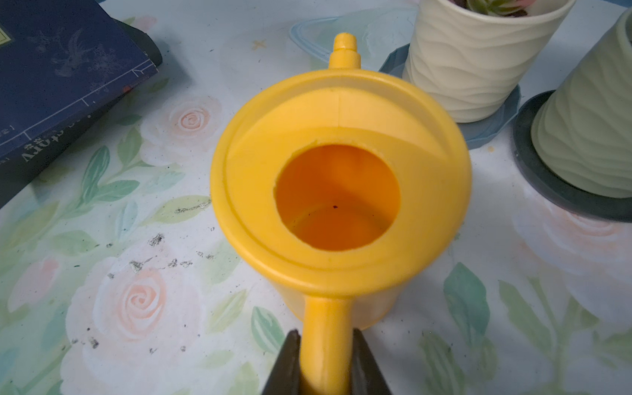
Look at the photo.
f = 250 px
(1) How far into the scene is point 472,378, counting from the camera?
[1] 16.7 centimetres
[2] 9.2 centimetres
Solution: 1
(2) From this vantage point, how far off is point 310,392?
[1] 3.6 centimetres
[2] 6.4 centimetres
Solution: 2
(3) Range to point 576,106?
[1] 64.9 centimetres
[2] 34.7 centimetres
[3] 18.5 centimetres
Solution: 3
(4) What distance separates point 332,382 from the camera?
[1] 3.9 centimetres
[2] 6.4 centimetres
Solution: 2
(5) Quick one: depth of point 574,348?
[1] 28.0 centimetres
[2] 17.0 centimetres
Solution: 2
(6) Need the farther of point 88,66 and point 597,383 from the camera.
[1] point 88,66
[2] point 597,383
Solution: 1
